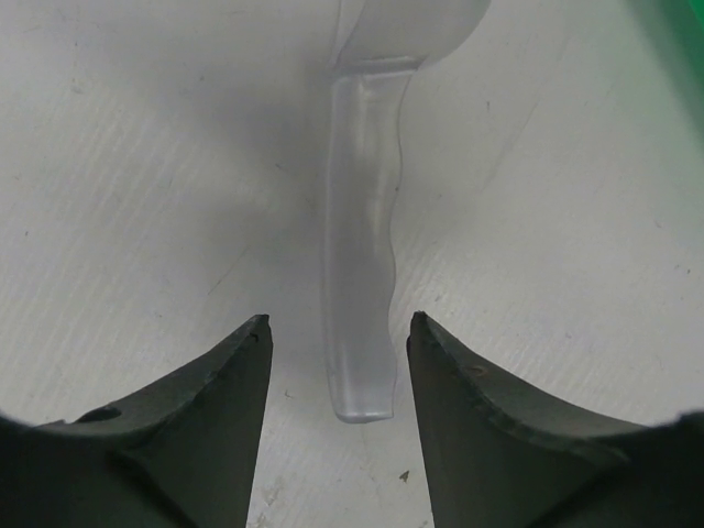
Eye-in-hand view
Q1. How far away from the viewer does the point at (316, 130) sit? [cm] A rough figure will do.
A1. 17 centimeters

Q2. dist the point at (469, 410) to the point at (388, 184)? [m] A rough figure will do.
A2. 0.11 meters

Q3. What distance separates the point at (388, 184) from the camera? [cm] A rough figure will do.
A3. 17 centimeters

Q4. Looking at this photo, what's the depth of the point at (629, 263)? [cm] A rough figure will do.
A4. 19 centimeters

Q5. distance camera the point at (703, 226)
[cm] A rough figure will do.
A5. 19 centimeters

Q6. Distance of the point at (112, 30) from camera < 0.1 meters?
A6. no

